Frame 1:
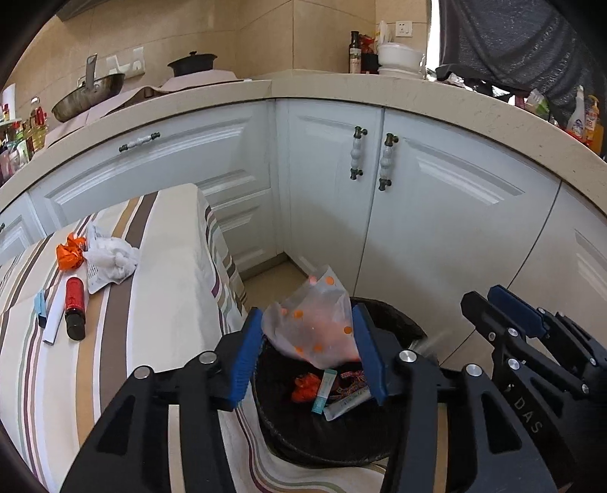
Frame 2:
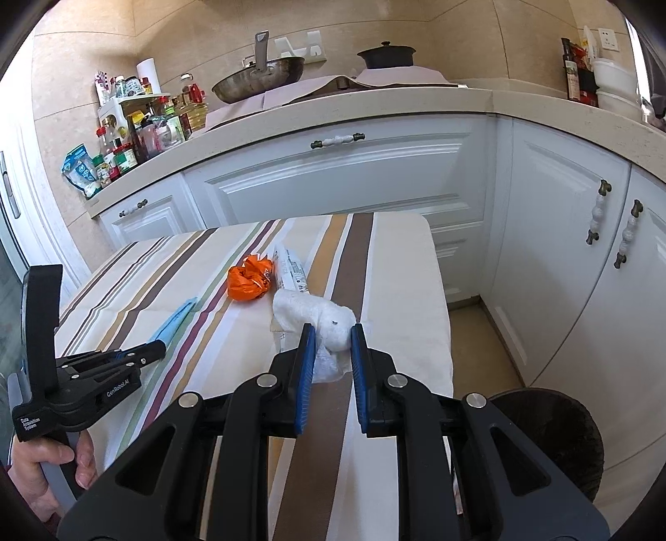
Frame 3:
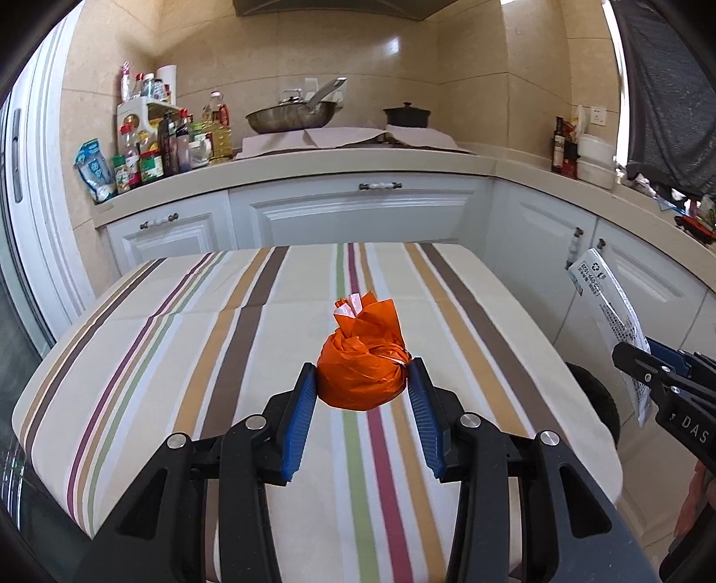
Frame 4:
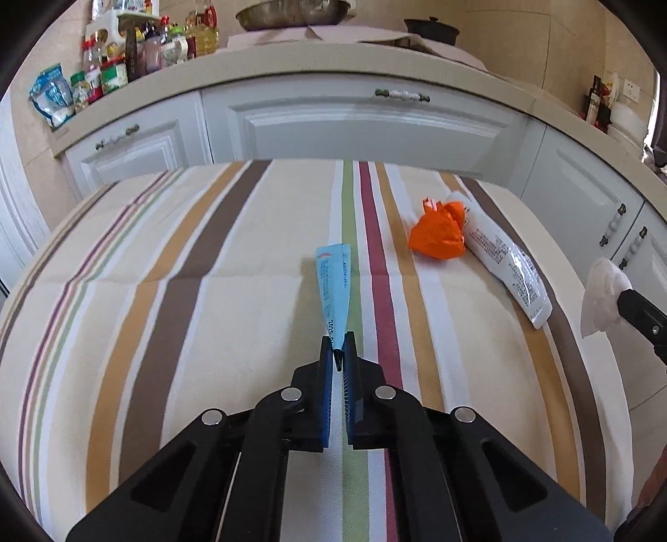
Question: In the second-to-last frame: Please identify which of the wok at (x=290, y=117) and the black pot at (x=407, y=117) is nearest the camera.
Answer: the wok

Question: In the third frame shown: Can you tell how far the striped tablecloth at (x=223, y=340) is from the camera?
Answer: 28.8 cm

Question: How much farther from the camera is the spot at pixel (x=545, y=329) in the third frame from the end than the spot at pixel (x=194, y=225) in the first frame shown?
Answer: 20.5 cm

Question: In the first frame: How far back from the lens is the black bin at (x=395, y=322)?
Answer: 35.5 cm

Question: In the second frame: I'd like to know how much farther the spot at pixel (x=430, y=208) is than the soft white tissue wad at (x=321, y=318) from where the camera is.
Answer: 49.6 cm

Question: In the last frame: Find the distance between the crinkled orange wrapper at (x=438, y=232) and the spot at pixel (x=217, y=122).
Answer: 46.0 cm

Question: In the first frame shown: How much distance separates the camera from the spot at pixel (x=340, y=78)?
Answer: 36.8 cm

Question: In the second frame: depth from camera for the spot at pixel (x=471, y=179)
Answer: 57.5 cm

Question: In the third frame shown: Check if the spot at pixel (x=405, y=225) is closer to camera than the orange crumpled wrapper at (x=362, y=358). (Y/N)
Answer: N

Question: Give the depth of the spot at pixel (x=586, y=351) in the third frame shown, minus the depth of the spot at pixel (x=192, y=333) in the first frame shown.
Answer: 40.0 cm

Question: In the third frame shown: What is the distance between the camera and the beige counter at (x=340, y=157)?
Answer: 60.4 cm

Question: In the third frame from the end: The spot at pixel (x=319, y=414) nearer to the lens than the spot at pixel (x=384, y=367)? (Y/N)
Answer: N

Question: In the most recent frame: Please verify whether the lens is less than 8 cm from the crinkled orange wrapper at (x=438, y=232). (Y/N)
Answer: N

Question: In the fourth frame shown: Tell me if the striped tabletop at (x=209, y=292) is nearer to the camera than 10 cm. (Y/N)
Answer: N

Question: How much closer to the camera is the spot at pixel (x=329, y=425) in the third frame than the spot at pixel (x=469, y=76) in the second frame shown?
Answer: 41.7 cm

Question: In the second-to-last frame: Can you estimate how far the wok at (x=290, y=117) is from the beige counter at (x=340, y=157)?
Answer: 27.0 cm

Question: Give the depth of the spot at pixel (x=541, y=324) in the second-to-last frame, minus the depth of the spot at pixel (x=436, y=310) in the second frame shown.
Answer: 50.6 cm

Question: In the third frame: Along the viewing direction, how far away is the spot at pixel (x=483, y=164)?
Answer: 71.3 cm

